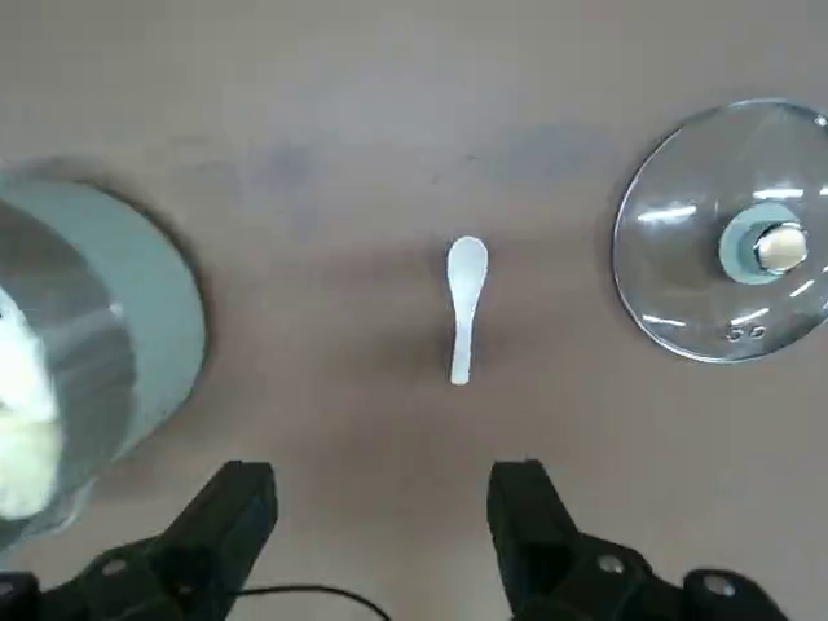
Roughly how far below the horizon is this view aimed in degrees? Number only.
76
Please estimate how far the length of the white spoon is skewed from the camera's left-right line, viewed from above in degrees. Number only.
90
